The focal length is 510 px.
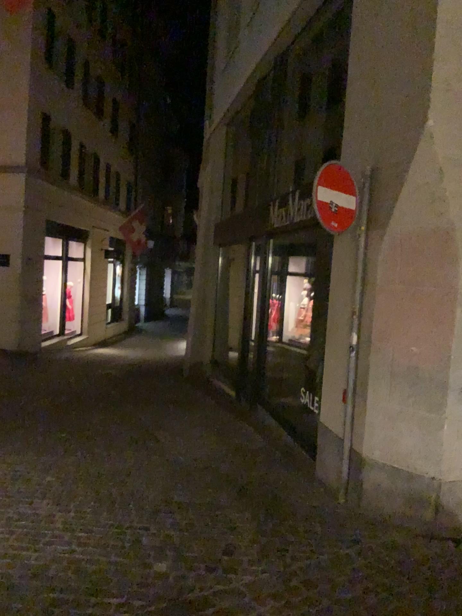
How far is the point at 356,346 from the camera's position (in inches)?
163

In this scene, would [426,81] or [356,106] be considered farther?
[356,106]

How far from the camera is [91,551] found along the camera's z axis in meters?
3.05

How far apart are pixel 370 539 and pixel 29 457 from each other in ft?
9.83

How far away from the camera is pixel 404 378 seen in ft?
12.4

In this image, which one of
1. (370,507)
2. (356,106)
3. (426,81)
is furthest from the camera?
(356,106)

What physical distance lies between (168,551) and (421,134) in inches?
124

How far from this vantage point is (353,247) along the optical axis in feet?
14.3

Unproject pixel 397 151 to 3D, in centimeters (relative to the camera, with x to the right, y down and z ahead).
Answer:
(121, -108, 372)

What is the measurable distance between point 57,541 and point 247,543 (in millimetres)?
1177

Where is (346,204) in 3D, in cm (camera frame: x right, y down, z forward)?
(88, -73, 389)

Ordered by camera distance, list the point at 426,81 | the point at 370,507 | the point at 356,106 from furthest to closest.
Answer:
the point at 356,106 → the point at 370,507 → the point at 426,81

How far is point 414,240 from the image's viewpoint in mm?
3678

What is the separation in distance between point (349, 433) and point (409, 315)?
1.14 metres

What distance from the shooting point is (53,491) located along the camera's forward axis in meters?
3.93

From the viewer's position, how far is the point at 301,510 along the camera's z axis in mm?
3873

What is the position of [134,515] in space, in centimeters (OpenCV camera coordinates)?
(-67, 150, 361)

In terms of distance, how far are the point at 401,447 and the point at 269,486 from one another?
1.22 metres

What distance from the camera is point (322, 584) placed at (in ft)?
9.47

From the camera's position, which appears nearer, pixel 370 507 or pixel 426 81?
pixel 426 81

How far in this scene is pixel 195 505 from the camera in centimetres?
386

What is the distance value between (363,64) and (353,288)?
191cm
